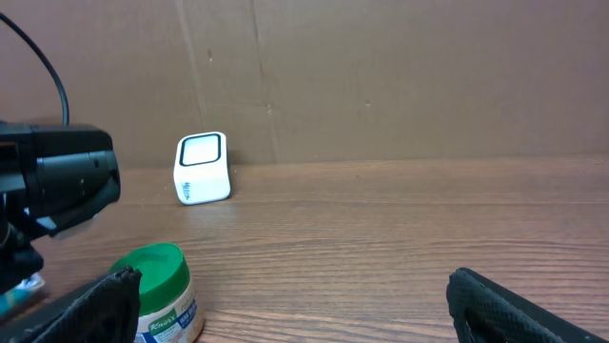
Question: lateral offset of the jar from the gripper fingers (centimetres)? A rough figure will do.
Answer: left by 11 centimetres

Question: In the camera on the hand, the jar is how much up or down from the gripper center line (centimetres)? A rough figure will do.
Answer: down by 15 centimetres

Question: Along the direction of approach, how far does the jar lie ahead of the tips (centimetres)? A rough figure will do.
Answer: 11 centimetres

